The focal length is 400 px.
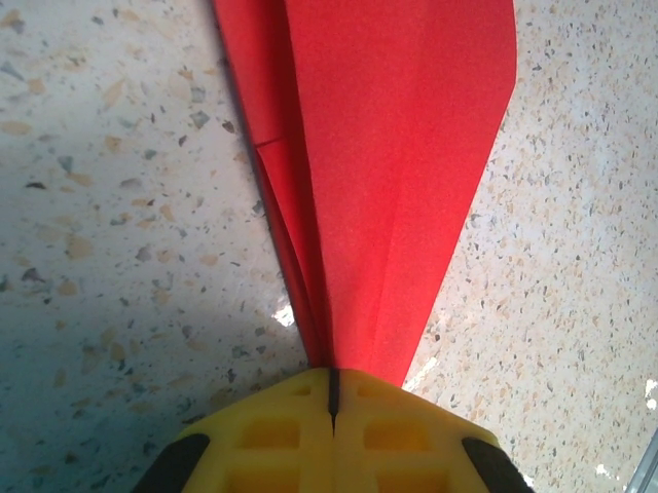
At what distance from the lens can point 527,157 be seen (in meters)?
0.135

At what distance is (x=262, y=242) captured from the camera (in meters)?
0.084

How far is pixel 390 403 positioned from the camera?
0.073m

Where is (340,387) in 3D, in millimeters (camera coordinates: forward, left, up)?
(80, -2, -28)

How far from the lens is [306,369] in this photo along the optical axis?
0.093m

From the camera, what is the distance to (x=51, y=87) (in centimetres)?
6.2

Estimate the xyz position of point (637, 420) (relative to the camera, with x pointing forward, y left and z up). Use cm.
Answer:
(21.1, -16.4, -9.3)

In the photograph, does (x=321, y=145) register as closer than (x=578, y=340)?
Yes

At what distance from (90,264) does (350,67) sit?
6.3 cm

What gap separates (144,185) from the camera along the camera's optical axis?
0.070 meters

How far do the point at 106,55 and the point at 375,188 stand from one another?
0.186 ft

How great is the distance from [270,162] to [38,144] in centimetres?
3.8

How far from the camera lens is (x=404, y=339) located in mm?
105

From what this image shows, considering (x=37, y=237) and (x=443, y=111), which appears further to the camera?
(x=443, y=111)

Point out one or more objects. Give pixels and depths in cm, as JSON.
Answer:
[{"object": "layered paper", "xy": [391, 154], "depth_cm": 9.2}]

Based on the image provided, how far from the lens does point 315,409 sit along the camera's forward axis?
7.1 centimetres

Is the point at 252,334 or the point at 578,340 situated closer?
the point at 252,334

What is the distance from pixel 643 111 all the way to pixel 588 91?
0.053 m
